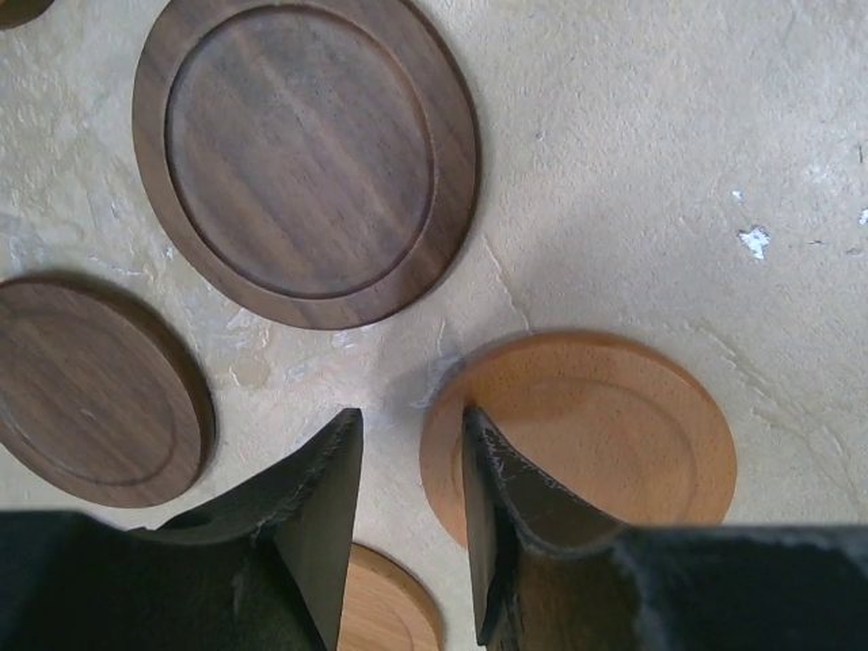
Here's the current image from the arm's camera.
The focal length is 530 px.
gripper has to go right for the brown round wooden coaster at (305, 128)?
no
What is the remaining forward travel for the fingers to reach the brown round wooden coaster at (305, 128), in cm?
4.0
